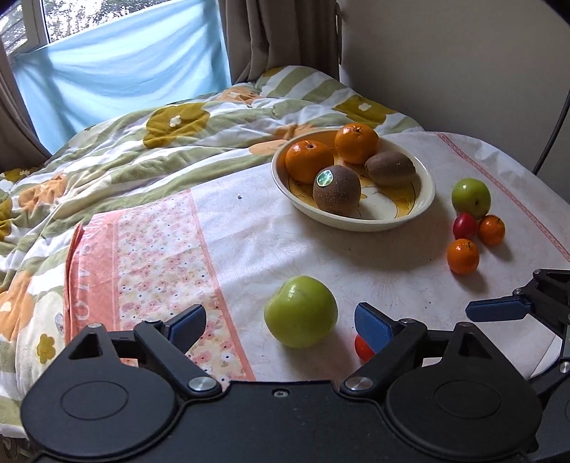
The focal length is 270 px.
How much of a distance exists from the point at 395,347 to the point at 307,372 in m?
0.13

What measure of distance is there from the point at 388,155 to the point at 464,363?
0.949 ft

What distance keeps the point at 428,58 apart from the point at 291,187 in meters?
0.98

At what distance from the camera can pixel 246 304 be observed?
229mm

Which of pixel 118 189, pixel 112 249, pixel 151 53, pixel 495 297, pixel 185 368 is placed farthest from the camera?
pixel 151 53

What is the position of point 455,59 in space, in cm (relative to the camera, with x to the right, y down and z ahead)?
(63.9, -68.9, 62.7)

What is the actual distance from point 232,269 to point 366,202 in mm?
169

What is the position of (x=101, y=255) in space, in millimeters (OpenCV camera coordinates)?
(-221, 10, 274)

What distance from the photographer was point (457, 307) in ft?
0.69

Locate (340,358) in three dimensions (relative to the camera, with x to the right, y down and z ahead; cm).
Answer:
(4.7, 8.8, 19.3)

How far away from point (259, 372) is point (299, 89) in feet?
3.64

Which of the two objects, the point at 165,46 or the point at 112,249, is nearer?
the point at 112,249

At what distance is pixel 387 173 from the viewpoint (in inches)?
11.47

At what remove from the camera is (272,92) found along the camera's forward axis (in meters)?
1.04

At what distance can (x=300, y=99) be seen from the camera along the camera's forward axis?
3.231ft

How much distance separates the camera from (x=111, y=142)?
2.720 feet

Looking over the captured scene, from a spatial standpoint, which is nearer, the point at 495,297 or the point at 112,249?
the point at 495,297

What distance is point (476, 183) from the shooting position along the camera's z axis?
0.25 metres

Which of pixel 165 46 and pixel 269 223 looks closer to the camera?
pixel 269 223

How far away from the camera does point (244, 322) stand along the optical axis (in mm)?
218

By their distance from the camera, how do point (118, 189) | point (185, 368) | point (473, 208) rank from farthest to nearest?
point (118, 189) > point (473, 208) > point (185, 368)

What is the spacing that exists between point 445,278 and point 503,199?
22.6 centimetres

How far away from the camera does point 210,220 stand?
301mm
